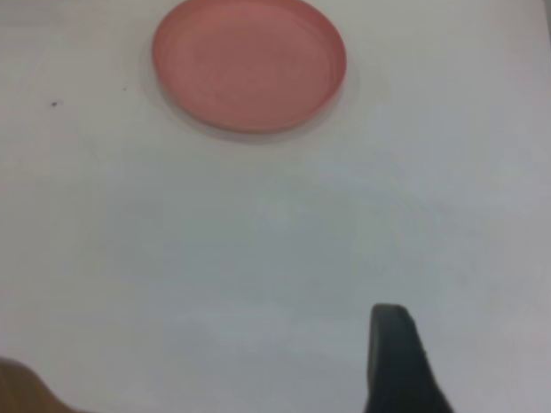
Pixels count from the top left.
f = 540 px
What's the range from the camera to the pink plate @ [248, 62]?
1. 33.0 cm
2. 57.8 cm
2
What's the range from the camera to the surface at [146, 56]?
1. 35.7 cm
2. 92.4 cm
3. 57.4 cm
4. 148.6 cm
3
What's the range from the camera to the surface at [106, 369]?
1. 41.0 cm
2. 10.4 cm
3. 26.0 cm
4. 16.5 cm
1
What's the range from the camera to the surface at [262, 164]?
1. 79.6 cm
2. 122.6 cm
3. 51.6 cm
3
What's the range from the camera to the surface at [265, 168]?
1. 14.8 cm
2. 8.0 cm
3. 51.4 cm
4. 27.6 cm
3
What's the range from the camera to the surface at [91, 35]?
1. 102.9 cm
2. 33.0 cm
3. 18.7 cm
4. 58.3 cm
4
